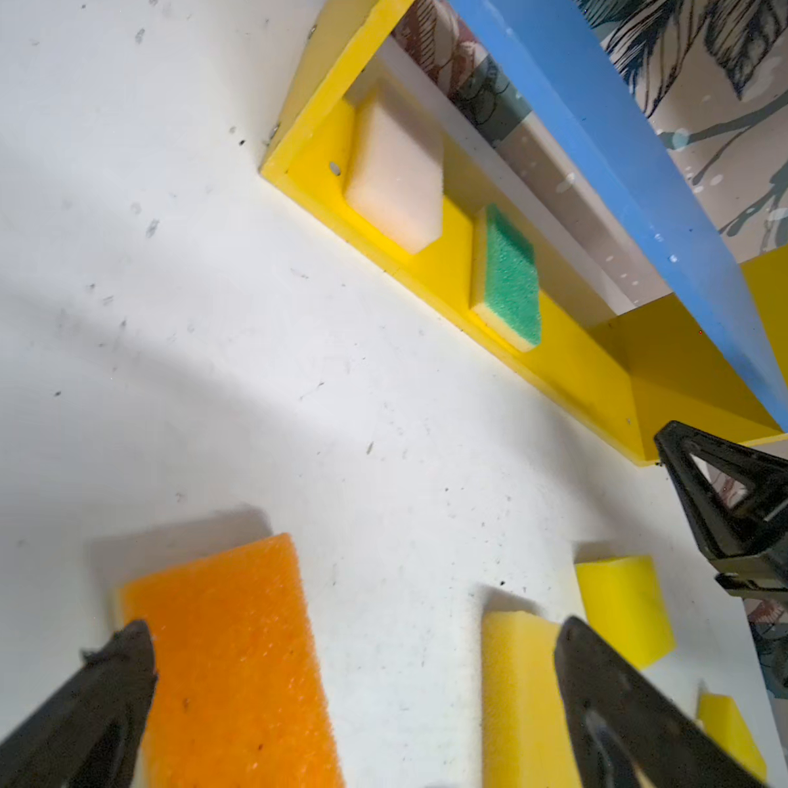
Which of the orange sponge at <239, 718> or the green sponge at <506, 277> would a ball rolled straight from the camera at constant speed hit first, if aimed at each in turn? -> The orange sponge.
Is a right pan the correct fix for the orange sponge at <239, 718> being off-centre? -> No.
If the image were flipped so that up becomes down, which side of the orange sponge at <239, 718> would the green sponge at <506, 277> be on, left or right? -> Right.
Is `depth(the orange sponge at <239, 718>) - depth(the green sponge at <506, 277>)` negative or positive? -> Negative.
